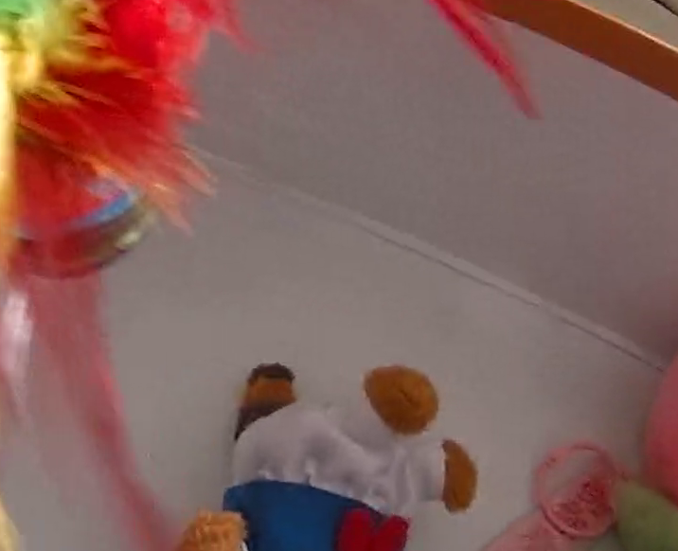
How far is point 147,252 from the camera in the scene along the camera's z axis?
224mm

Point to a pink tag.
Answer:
(548, 542)

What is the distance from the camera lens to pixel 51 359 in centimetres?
20.3

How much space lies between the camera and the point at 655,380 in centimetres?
19.7

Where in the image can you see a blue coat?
[316,542]

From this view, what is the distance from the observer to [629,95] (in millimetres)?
144
